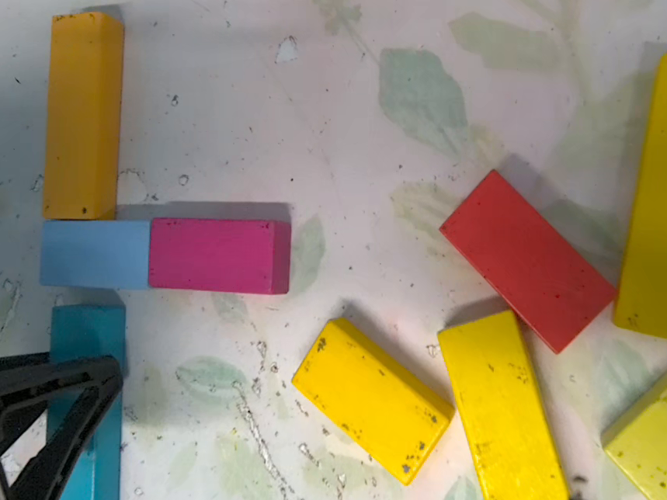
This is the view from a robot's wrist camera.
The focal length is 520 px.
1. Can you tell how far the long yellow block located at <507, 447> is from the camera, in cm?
Approximately 18.4 centimeters.
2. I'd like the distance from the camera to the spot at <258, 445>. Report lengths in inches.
It's roughly 9.4 inches from the lens.
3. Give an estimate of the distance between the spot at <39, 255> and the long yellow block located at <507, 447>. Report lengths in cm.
My estimate is 24.2 centimeters.
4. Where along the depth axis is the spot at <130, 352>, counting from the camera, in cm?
Close to 26.4 centimeters.
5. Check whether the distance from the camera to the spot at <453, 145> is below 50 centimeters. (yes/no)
Yes
